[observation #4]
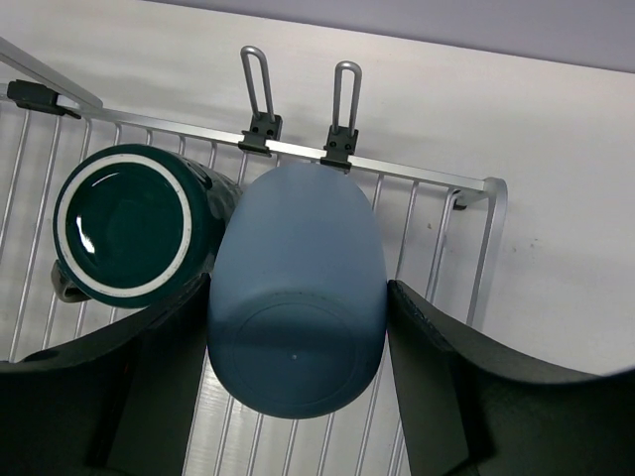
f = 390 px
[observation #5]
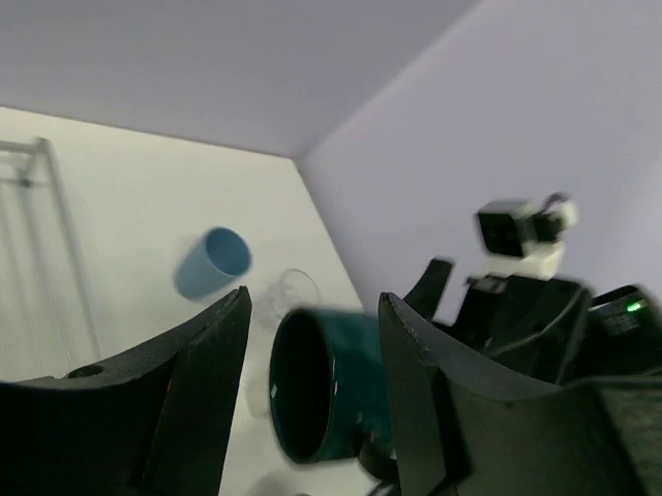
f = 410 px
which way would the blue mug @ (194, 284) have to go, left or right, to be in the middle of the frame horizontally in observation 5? right
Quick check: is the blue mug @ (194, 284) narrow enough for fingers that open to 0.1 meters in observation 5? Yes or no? yes
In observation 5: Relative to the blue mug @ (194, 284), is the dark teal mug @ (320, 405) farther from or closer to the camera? closer
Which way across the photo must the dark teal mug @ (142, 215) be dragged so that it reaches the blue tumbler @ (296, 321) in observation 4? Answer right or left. right
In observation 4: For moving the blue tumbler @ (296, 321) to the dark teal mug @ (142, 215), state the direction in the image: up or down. up
